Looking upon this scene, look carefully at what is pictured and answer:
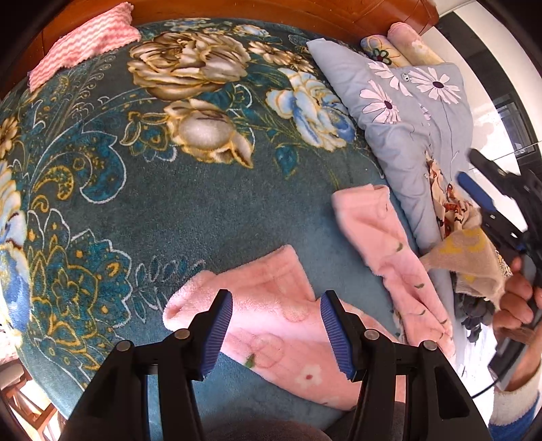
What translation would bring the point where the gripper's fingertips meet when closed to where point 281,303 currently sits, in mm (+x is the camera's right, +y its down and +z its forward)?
(6, 18, 34)

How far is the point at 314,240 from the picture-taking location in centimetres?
25.6

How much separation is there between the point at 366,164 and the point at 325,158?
0.355ft

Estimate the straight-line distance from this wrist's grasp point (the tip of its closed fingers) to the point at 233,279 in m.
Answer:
0.048

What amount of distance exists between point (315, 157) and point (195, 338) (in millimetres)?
287

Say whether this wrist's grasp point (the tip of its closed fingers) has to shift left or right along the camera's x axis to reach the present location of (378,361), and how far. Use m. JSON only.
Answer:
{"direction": "right", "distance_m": 0.038}

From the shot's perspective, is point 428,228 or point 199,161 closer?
point 199,161

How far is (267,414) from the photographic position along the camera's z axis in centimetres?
17.9

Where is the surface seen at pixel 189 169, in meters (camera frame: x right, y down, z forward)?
(-0.090, -0.074, 0.200)

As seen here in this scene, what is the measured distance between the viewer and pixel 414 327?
31.8 cm

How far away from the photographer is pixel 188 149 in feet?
0.666

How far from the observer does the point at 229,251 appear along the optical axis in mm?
204

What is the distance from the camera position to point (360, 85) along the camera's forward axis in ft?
1.011

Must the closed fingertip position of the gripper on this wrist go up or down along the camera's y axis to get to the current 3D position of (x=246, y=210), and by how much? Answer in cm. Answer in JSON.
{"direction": "up", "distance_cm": 6.5}

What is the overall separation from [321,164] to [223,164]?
15.1cm

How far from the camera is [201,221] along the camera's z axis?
19.6 cm

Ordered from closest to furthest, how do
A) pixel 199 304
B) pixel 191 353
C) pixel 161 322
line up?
1. pixel 191 353
2. pixel 199 304
3. pixel 161 322

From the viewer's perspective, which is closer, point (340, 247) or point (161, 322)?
point (161, 322)

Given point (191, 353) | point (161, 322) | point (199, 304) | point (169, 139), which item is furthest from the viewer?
point (169, 139)

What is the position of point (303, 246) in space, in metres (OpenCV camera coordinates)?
(0.034, 0.009, 0.246)

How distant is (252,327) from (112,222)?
0.528 ft

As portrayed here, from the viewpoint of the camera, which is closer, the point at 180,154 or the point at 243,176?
the point at 180,154

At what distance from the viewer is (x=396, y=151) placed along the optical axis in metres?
0.328

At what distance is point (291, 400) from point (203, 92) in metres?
0.413

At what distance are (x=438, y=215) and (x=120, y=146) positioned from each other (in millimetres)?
603

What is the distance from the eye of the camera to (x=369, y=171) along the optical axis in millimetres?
349

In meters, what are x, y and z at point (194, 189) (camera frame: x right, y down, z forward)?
(-0.082, -0.050, 0.199)
